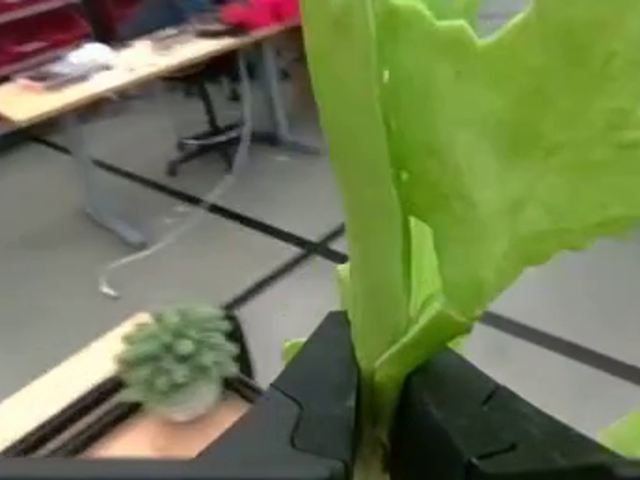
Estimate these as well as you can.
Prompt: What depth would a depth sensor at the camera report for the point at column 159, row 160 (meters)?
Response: Approx. 3.62 m.

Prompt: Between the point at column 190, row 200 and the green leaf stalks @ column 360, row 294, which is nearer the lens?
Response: The green leaf stalks @ column 360, row 294.

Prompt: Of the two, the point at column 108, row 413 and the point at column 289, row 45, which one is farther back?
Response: The point at column 289, row 45.

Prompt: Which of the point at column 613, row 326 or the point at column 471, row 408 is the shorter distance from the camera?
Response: The point at column 471, row 408.

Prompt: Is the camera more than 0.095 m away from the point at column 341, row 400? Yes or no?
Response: No.

